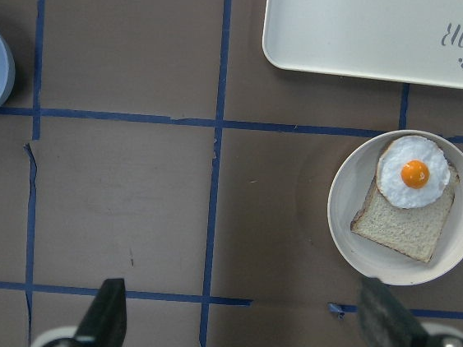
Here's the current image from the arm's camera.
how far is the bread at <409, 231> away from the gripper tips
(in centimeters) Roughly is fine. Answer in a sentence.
The distance separating the bread at <409, 231> from the fingertips is 41cm.

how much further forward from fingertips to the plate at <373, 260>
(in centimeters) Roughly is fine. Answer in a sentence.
The axial distance from the jaws to the plate at <373, 260> is 33cm.

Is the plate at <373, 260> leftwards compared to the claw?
nope

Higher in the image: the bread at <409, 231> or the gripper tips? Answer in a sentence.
The bread at <409, 231> is higher in the image.

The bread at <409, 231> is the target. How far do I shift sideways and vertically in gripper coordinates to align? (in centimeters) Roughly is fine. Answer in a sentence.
To center the bread at <409, 231> on the tool axis, the gripper moves 25cm right and 8cm down.

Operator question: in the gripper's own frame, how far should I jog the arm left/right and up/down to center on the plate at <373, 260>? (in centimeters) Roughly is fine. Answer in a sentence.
Aligning the claw with the plate at <373, 260> in the gripper's frame takes 21cm right and 12cm down.

